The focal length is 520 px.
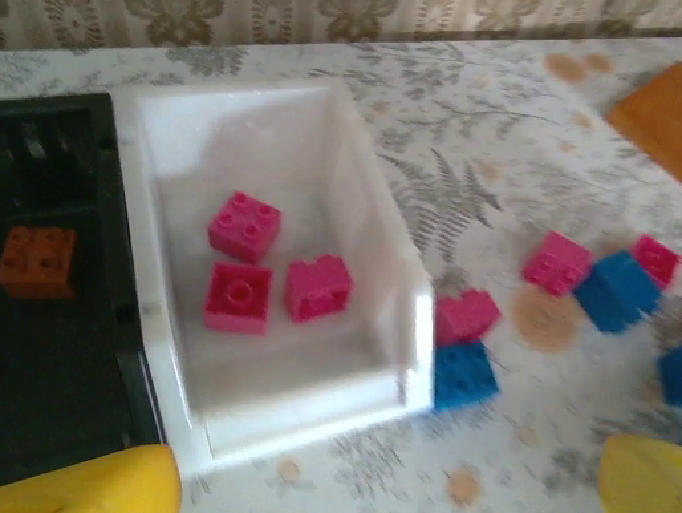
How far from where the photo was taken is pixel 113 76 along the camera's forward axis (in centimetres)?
37.9

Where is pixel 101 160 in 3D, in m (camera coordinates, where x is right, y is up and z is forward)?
(-0.107, 0.043, 0.242)

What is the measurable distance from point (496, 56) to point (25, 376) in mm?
426

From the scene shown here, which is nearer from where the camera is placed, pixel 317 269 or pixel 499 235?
pixel 317 269

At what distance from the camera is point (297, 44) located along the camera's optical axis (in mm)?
426

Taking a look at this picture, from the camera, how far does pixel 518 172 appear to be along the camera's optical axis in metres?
0.386

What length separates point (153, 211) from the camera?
23.2cm

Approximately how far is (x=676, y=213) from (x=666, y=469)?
0.388 metres

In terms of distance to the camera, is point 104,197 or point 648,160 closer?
point 104,197

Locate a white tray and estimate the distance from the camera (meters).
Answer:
[281,416], 0.228 meters

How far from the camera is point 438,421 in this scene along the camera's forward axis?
0.276 m

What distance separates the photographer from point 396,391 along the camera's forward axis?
24.2 centimetres

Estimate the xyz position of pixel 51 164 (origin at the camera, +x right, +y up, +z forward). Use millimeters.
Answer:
(-149, 47, 278)

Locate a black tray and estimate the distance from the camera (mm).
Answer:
(29,358), 265 mm

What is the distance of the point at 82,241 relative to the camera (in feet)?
0.988

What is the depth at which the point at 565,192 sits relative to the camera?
1.255ft

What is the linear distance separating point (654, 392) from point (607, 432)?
0.047m

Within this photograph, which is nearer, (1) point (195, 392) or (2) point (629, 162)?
(1) point (195, 392)

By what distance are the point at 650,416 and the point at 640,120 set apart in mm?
252
